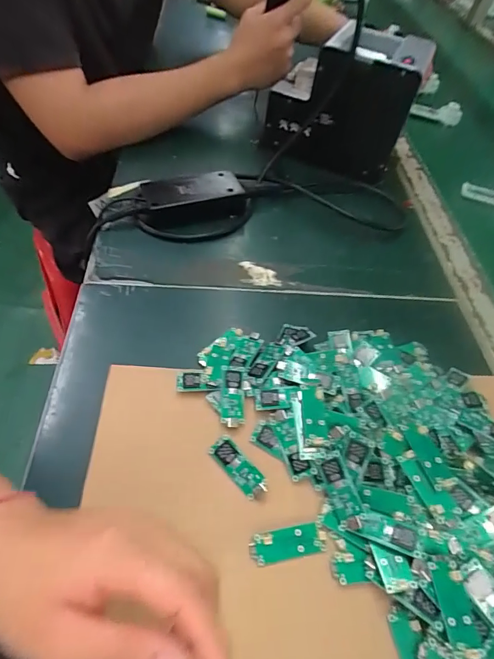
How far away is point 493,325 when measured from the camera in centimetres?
42.3

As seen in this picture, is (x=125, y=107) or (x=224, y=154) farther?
(x=224, y=154)

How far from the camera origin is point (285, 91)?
1.750 feet

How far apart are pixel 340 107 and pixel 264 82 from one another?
0.459 feet

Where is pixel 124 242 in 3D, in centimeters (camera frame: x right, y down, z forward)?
(-13.3, -9.4, 43.6)

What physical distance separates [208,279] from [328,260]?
14.6 cm

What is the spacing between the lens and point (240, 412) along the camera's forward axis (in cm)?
32.3

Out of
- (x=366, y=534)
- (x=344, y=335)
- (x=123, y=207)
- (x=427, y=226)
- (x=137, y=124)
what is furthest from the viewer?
(x=137, y=124)

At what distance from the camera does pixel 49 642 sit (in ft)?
0.54

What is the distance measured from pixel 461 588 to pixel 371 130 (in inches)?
19.66

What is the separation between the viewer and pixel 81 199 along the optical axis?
664 millimetres

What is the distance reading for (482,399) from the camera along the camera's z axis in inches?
13.85

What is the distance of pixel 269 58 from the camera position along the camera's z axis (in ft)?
1.85

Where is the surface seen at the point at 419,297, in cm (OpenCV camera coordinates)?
(18.8, -3.5, 44.1)

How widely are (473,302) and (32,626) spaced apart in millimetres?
462

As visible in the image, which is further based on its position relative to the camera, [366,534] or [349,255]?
[349,255]

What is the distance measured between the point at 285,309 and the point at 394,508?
0.691 ft

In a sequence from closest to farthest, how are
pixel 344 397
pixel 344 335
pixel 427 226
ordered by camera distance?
1. pixel 344 397
2. pixel 344 335
3. pixel 427 226

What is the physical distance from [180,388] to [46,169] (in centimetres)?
47.2

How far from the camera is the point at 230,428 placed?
31.7 cm

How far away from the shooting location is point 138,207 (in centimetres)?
44.7

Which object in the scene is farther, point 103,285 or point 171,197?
point 171,197

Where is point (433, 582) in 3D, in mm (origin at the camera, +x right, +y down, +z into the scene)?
(115, 156, 249)
